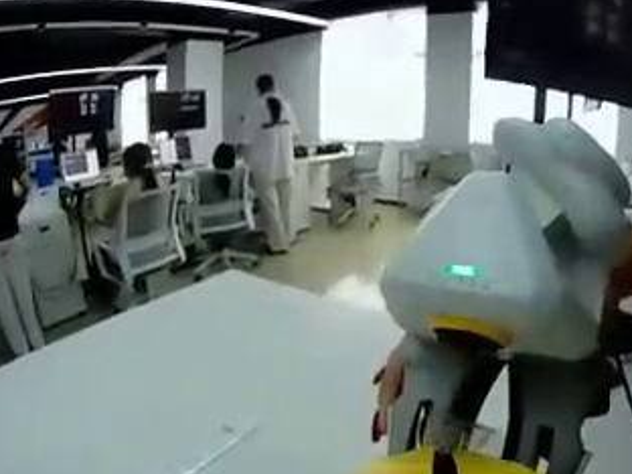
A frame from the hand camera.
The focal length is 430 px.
what depth is the spot at 126,82 at 21.6 ft.
Compare the depth of the spot at 181,229 and the spot at 594,363. Which is farther? The spot at 181,229 is further away.
Does the camera see the spot at 266,108 at a greater distance than the spot at 124,7? No.
How far is the spot at 341,211 from where the picture was taken? 15.5 ft.
What distance separates the spot at 282,122 from the camera? Close to 11.5 ft.
